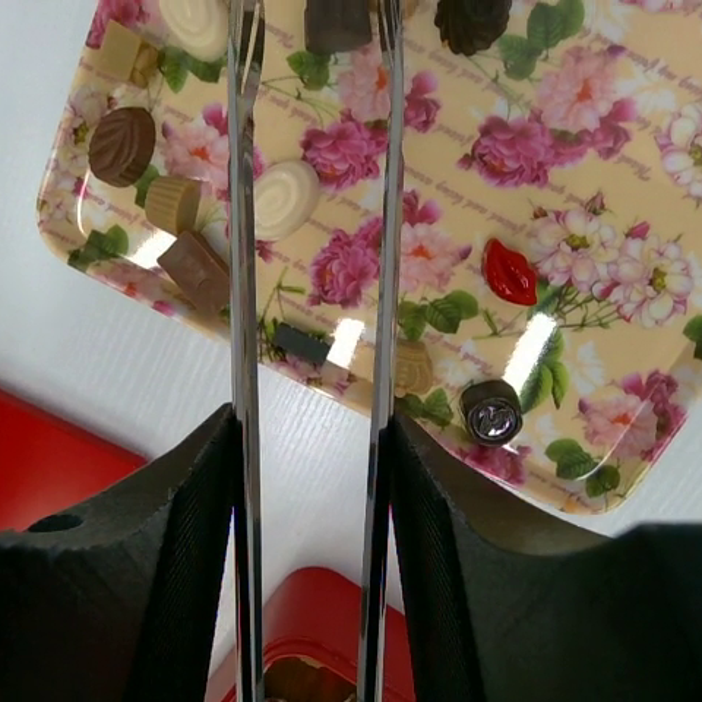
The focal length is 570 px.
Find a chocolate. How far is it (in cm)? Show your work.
Location: (123, 138)
Edge pixels: (109, 183), (135, 106)
Size in the image = √((135 − 109)² + (183 − 106)²) = 81 px
Real size ≈ 3.4 cm
Distance from the camera = focal length × real size ÷ size in the image = 570 × 3.4 ÷ 81 = 23.9 cm
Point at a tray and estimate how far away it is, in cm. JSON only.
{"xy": [620, 164], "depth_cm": 23.1}
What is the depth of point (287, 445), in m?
0.284
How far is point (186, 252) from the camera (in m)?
0.248
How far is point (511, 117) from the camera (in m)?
0.232
